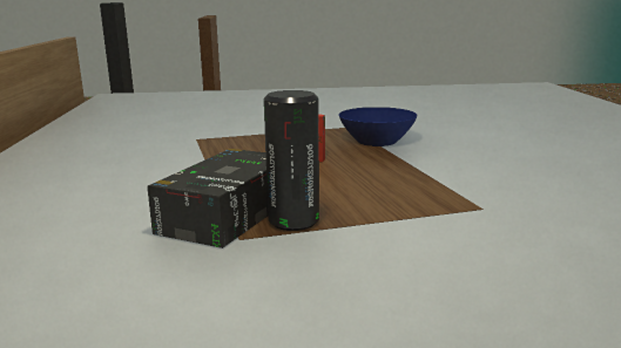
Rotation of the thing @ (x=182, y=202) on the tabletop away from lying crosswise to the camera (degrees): 65
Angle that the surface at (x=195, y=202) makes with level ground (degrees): 90
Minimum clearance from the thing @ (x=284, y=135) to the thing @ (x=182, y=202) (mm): 6
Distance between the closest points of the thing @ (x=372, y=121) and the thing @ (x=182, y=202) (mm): 229
